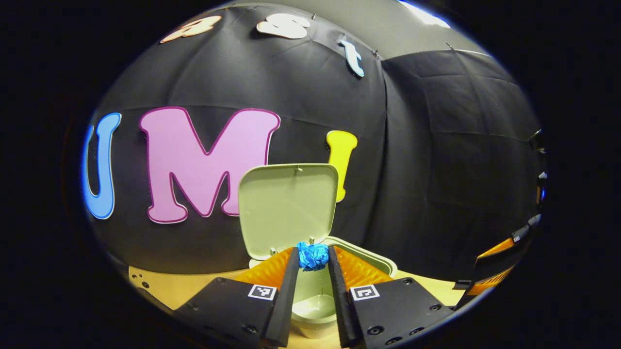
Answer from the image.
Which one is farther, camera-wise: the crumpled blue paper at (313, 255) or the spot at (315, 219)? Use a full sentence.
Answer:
In terms of distance to the camera, between the crumpled blue paper at (313, 255) and the spot at (315, 219) the larger belongs to the spot at (315, 219).
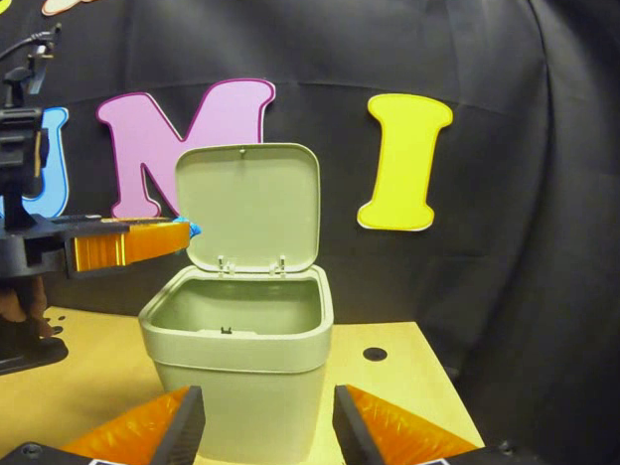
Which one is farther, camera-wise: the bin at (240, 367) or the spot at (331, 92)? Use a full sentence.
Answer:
In terms of distance to the camera, between the bin at (240, 367) and the spot at (331, 92) the larger belongs to the spot at (331, 92).
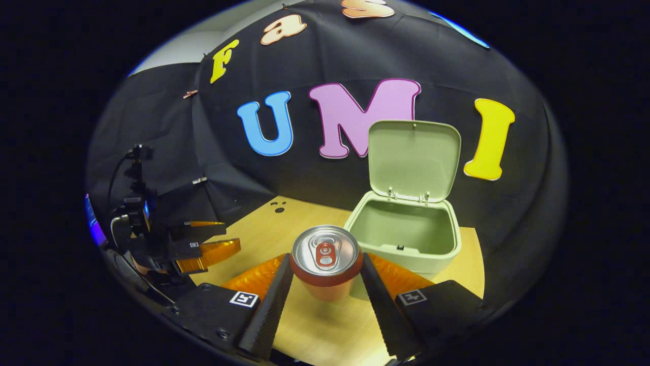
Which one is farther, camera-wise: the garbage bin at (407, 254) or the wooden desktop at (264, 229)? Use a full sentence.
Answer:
In terms of distance to the camera, between the garbage bin at (407, 254) and the wooden desktop at (264, 229) the larger belongs to the wooden desktop.
